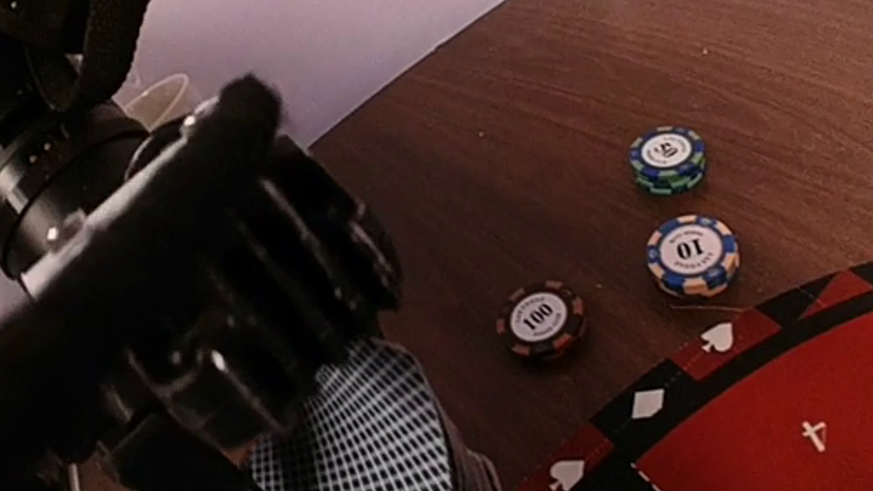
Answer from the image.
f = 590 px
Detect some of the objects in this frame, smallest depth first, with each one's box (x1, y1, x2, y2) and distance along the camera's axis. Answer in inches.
1. blue poker chip: [646, 214, 741, 298], 9.5 in
2. black poker chip: [497, 280, 587, 360], 10.2 in
3. blue poker chip: [629, 125, 707, 185], 11.3 in

